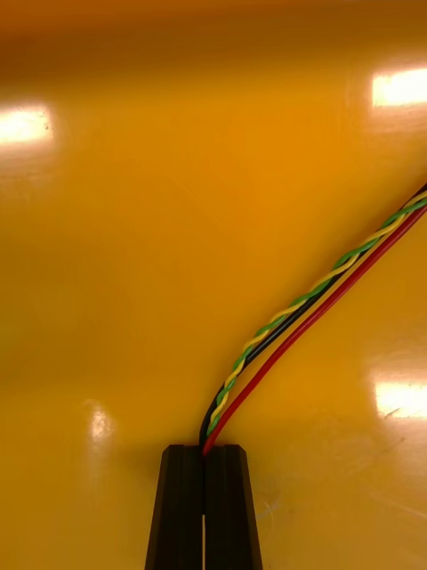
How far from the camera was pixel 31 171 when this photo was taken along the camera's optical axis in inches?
3.05

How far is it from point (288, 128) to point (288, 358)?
5.5 cm

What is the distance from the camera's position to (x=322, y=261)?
3.28 inches

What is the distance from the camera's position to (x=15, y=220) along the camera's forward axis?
8.1cm

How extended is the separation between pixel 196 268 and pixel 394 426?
2.82 inches

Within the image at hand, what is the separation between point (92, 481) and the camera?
0.341 ft

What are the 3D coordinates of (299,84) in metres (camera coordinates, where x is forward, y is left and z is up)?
(0.072, -0.019, 0.041)

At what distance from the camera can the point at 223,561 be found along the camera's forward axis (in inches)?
2.77

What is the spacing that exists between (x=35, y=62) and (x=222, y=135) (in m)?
0.041

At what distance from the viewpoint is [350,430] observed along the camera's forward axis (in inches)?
3.86

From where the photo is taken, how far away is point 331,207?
80 mm

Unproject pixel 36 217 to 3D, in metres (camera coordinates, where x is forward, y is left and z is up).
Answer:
(0.081, 0.039, 0.015)

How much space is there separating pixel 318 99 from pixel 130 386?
0.082 m

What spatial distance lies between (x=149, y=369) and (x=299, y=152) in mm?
64

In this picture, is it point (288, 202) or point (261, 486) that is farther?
point (261, 486)

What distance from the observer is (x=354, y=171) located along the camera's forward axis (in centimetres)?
7.7

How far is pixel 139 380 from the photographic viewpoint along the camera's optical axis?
9.3cm

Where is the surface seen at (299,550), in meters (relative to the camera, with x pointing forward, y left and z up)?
(0.112, -0.030, -0.086)

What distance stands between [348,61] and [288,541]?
0.134 meters

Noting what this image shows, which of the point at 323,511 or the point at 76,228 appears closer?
the point at 76,228

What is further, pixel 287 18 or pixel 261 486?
pixel 261 486
